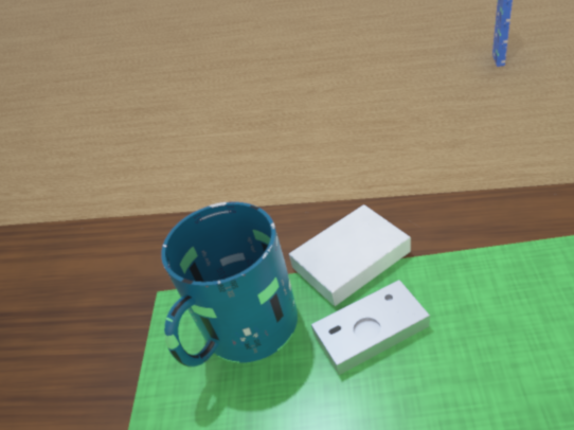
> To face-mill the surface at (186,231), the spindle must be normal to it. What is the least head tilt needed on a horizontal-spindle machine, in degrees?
0°
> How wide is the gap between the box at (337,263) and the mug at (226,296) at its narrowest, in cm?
2 centimeters
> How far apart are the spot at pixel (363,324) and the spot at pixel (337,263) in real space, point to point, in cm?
7 centimeters
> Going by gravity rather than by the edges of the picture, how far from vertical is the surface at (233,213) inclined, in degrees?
0°
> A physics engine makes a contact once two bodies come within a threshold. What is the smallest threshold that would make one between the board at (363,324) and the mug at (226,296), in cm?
2 centimeters
